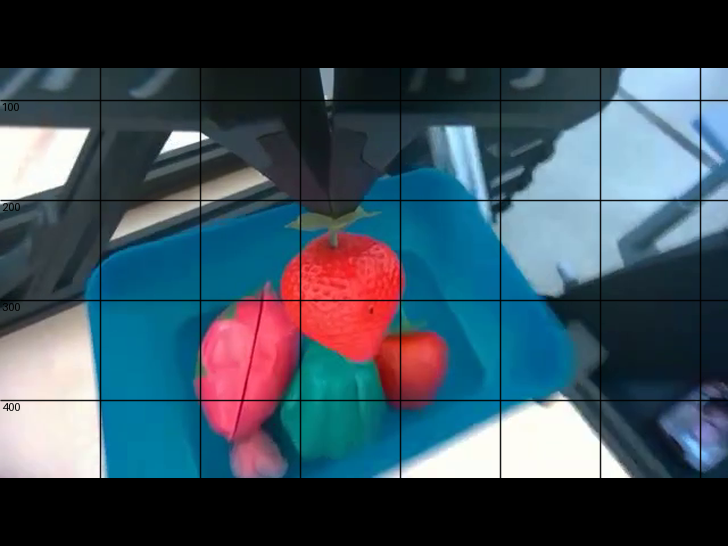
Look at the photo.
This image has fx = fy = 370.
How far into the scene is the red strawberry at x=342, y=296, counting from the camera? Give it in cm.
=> 10.7 cm
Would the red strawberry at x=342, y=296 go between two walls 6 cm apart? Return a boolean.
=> True
